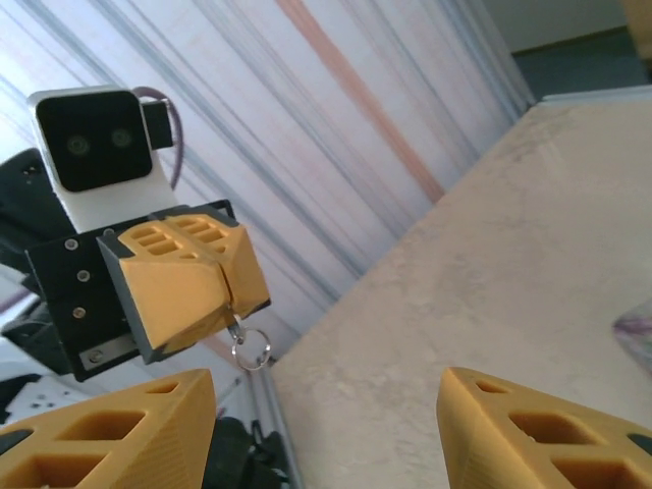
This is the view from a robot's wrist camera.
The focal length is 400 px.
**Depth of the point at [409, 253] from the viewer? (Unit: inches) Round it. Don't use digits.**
Twenty-eight inches

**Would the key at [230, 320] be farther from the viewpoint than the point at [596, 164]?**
No

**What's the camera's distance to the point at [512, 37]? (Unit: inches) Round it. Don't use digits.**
Ninety-two inches

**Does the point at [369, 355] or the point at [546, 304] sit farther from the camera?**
The point at [369, 355]

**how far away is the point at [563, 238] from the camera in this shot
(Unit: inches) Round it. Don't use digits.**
Nineteen inches

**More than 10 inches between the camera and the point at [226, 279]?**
No

